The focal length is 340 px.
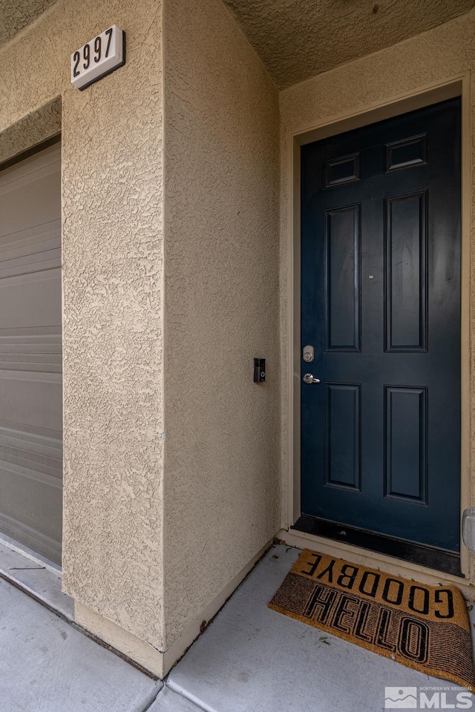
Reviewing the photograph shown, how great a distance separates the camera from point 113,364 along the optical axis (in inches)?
53.9

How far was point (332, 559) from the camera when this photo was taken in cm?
194

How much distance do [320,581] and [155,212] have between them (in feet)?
6.33

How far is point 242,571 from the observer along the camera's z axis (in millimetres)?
1799

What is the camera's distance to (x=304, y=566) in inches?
74.3

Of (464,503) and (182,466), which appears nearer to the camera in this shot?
(182,466)

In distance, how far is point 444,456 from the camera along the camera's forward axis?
70.6 inches

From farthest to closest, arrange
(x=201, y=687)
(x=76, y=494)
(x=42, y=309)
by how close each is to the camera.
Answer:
(x=42, y=309) → (x=76, y=494) → (x=201, y=687)

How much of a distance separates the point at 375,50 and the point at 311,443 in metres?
2.26

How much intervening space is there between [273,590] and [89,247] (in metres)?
1.87

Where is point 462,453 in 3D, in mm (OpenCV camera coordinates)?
(1119, 486, 1684)

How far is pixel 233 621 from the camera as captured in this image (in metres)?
1.54

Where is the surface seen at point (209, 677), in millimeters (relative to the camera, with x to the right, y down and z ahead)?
(-106, 1222, 1283)

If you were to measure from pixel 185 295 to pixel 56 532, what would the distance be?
5.14 feet

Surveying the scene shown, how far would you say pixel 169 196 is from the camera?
1.25 metres

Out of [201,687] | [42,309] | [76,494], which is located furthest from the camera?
[42,309]

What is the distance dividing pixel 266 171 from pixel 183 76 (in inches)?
29.3

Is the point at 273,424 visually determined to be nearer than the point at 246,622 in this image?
No

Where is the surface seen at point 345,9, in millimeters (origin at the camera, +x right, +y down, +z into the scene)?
(505, -1624, 1581)

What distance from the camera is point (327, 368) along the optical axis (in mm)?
2109

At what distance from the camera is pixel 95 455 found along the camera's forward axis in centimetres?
143

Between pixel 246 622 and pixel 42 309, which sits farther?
pixel 42 309

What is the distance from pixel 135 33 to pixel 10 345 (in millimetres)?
1754
